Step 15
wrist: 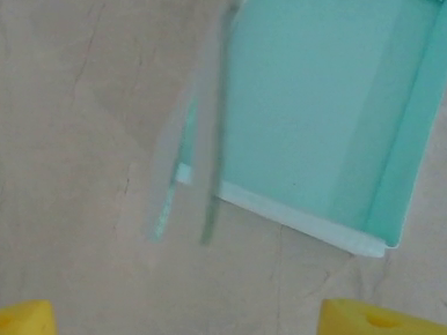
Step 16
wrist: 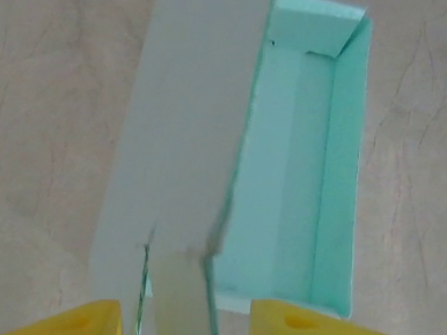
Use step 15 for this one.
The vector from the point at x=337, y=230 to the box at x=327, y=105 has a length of 6.9 centimetres.
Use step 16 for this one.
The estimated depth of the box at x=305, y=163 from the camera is 24.4 centimetres.
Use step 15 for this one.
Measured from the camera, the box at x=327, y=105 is 24.0 centimetres away.
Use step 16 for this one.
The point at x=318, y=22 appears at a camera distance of 23.7 centimetres.
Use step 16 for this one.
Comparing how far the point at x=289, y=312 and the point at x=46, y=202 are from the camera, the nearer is the point at x=289, y=312.
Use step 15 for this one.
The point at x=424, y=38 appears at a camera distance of 24.8 centimetres.
